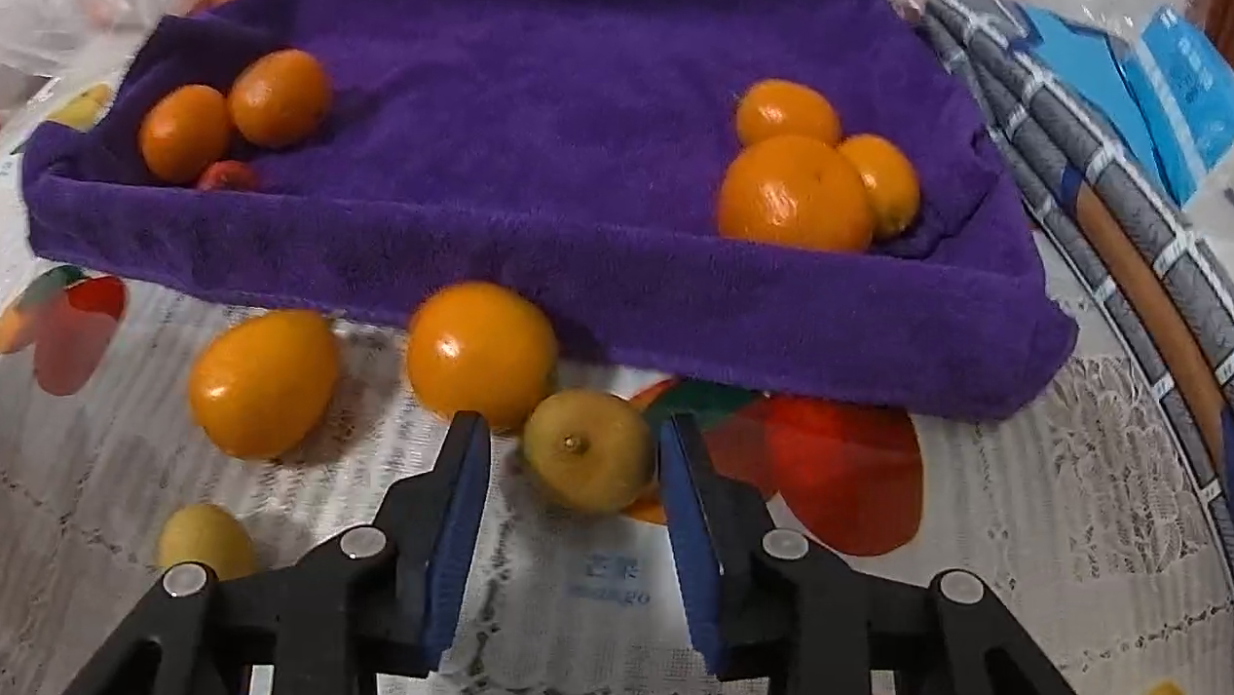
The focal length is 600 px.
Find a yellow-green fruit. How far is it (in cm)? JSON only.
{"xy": [589, 449], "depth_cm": 10.9}
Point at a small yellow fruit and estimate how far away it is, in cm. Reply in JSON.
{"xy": [205, 542], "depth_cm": 10.0}
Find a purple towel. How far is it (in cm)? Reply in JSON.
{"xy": [563, 84], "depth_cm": 23.6}
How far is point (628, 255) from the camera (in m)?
0.132
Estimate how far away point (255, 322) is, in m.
0.128
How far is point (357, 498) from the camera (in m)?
0.127
